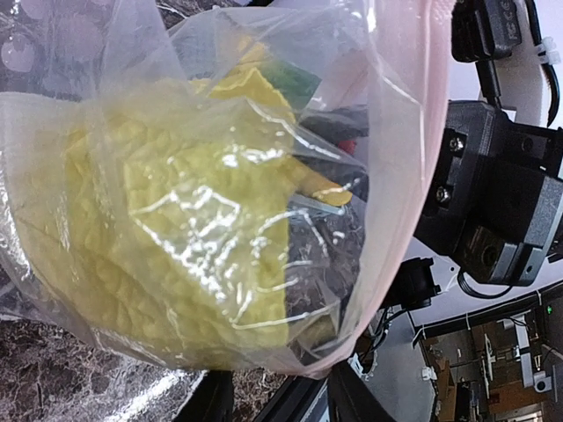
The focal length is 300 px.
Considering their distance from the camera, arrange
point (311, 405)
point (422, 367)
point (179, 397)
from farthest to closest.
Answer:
point (422, 367) → point (311, 405) → point (179, 397)

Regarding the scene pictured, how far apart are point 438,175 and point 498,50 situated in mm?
64

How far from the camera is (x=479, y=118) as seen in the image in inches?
3.72

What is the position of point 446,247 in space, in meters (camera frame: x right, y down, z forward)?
(0.072, 0.015, 0.112)

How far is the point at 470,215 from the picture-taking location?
4.18 inches

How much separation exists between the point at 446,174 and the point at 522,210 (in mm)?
34

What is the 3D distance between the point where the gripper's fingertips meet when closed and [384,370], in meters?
0.544

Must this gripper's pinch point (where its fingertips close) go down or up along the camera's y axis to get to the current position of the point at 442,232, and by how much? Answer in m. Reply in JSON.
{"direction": "up", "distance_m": 0.046}

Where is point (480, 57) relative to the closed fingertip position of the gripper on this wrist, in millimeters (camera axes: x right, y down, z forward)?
(89, -122, 7)

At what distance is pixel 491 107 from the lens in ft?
0.304

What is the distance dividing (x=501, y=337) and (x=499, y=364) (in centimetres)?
38.8

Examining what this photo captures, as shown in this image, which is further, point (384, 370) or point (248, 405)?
point (384, 370)

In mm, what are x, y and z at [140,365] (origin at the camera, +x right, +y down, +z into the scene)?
(-108, 124, 206)

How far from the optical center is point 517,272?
0.087m

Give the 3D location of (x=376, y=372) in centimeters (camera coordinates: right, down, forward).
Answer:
(19.3, 30.0, 48.8)

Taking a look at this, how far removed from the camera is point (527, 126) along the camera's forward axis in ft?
0.301

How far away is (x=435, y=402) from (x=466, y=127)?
969mm

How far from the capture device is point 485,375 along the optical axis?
3035 millimetres

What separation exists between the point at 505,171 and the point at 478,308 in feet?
2.420

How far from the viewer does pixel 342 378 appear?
7.6 cm

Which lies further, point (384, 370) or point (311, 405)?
point (384, 370)

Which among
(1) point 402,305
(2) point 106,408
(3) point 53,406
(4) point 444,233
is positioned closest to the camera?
(4) point 444,233

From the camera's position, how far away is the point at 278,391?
1.001 feet

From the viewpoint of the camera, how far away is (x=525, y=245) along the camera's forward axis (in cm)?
8.5

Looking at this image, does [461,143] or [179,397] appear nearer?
[461,143]

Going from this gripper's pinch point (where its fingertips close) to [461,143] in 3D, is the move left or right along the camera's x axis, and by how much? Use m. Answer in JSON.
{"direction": "right", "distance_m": 0.070}
